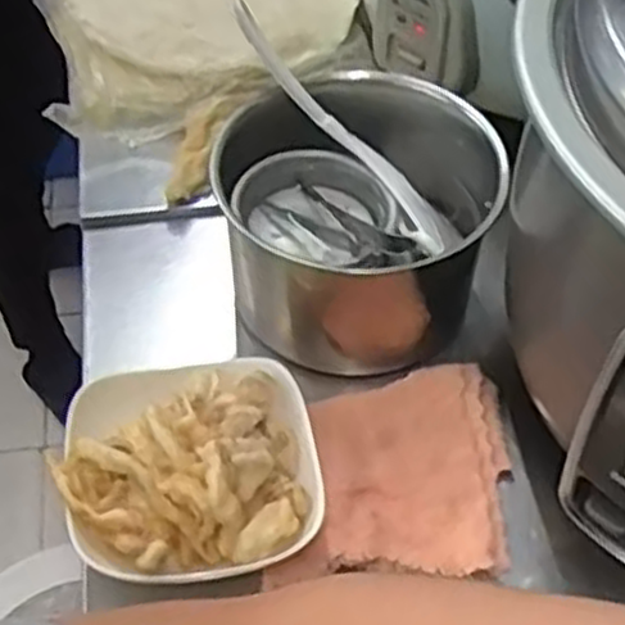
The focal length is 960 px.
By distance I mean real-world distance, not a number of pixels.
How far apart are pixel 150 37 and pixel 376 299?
33.4 centimetres

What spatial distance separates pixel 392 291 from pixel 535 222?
11.9 centimetres

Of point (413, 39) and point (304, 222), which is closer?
point (304, 222)

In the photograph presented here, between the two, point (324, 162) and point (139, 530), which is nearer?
point (139, 530)

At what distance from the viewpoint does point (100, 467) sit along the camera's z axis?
0.56 meters

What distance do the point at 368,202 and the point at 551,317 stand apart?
15.5 centimetres

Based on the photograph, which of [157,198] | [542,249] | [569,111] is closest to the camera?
[569,111]

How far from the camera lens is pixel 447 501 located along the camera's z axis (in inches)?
24.08

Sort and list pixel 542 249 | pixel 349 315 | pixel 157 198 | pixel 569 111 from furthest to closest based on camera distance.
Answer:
pixel 157 198
pixel 349 315
pixel 542 249
pixel 569 111

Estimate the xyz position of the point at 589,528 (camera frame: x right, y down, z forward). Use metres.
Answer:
(0.156, 0.121, 0.553)

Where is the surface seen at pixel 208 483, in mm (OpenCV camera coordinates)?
(-58, 95, 536)

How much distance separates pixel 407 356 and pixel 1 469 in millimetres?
1095

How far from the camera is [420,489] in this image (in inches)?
24.15

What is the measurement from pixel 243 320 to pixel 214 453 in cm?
17.6

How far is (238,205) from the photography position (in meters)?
0.69

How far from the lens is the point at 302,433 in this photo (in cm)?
60.7

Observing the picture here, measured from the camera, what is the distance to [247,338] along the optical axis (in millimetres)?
735

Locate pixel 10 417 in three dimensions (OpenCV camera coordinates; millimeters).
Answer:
(-509, 178, 1608)

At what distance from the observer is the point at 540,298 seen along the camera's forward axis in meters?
0.60

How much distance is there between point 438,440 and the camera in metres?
0.64

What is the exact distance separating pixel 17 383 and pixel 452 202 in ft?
3.60

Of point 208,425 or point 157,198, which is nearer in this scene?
point 208,425

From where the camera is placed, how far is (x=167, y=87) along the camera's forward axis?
0.83 meters
